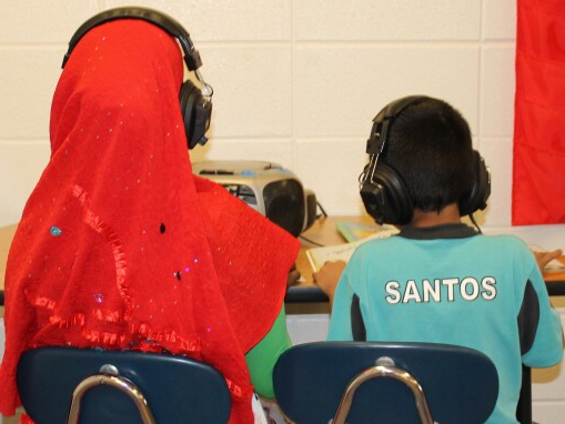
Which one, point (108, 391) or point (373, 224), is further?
point (373, 224)

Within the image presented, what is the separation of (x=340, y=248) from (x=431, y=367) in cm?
52

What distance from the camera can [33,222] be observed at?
123 centimetres

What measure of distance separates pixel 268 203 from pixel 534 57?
0.91 metres

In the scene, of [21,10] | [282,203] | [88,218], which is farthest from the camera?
[21,10]

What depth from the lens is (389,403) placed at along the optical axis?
125 cm

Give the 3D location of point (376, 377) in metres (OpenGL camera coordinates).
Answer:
(0.13, -0.23, -1.22)

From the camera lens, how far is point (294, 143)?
235cm

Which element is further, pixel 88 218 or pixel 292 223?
pixel 292 223

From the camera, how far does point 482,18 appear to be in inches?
91.6

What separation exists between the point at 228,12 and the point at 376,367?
1.33 m

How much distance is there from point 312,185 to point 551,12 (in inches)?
29.1

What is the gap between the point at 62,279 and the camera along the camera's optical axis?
1211mm

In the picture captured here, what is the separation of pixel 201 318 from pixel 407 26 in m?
1.34

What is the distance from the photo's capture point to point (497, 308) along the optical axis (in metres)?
1.34

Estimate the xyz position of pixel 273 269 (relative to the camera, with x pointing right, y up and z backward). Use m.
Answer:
(-0.01, -0.09, -1.40)

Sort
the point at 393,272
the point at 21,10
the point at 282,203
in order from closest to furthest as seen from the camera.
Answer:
the point at 393,272, the point at 282,203, the point at 21,10

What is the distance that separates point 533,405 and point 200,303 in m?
1.58

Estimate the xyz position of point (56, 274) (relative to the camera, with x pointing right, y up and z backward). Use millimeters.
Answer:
(-305, -85, -1211)

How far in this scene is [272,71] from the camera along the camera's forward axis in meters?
2.33

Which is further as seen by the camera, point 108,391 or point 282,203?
point 282,203

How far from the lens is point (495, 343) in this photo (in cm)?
136

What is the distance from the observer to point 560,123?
2312mm
